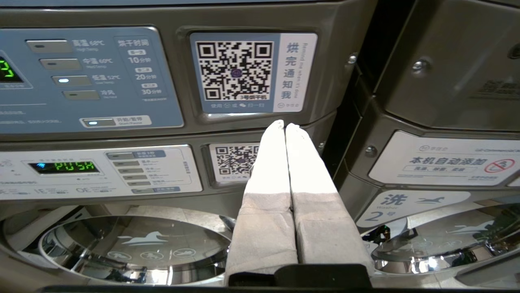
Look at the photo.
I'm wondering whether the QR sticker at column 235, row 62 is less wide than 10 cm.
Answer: yes
